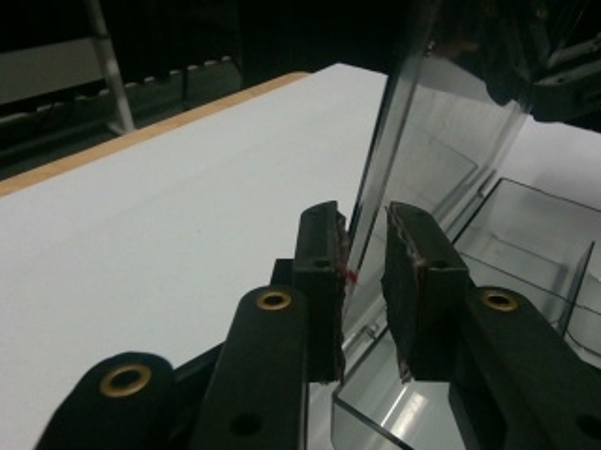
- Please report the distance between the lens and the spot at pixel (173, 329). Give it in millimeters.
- Roughly 215 mm.
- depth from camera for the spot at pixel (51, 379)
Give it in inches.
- Roughly 7.6 in.
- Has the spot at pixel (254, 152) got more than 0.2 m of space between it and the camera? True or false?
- True.
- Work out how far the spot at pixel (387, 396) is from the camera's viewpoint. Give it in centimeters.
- Roughly 18.1 cm.
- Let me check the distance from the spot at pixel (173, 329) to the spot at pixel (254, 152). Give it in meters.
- Roughly 0.189 m.
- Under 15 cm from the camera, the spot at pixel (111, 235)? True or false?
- False.
